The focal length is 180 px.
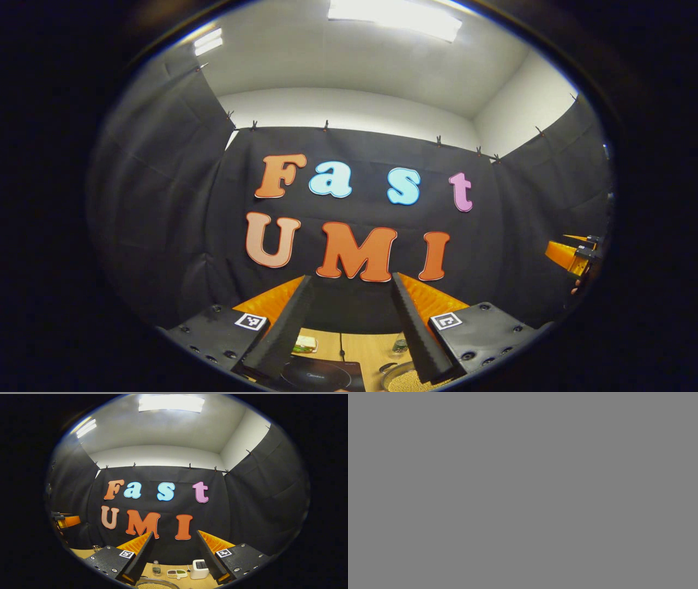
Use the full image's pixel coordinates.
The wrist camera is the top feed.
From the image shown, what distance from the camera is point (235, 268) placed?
71.6 centimetres

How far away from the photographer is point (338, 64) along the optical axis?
1.659m

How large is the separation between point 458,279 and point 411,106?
238.2 cm

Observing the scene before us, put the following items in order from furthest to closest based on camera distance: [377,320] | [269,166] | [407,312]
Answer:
[269,166] > [377,320] > [407,312]

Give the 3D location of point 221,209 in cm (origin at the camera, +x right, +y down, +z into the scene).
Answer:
(-69.9, 8.4, 77.8)

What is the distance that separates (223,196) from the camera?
0.803 metres

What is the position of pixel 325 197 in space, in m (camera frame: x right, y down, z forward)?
(-0.112, 0.008, 0.838)

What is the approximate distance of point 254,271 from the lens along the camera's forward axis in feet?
2.383

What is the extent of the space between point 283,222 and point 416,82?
97.04 inches

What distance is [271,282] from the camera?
0.712 m

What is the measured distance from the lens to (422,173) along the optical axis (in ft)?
2.887

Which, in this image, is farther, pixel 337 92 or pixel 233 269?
pixel 337 92

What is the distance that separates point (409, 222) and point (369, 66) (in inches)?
88.00

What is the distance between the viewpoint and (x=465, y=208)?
0.779 meters

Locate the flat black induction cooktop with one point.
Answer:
(322, 375)

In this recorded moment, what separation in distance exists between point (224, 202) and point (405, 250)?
983 mm

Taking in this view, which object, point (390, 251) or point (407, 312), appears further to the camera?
point (390, 251)

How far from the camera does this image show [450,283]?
2.034 feet
